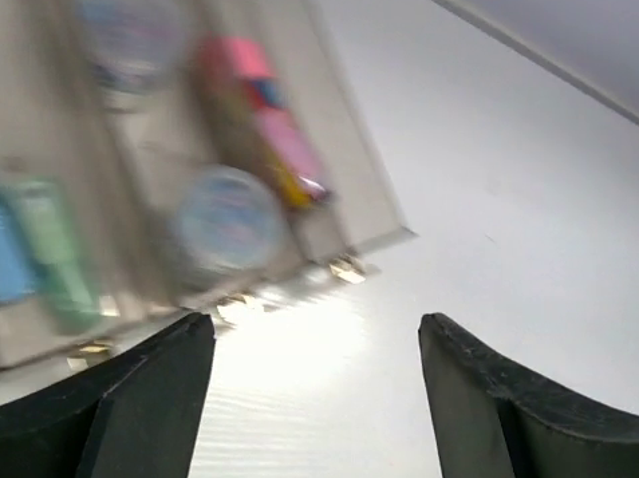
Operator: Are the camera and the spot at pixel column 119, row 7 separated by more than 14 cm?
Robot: yes
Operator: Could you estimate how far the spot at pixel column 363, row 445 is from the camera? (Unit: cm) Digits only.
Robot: 34.5
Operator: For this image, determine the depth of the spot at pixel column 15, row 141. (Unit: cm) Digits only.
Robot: 29.2
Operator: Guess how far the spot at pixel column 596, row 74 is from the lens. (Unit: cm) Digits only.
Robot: 67.6
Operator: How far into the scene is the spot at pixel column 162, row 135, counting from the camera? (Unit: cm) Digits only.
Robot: 33.8
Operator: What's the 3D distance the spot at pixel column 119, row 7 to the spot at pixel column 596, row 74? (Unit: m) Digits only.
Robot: 0.610
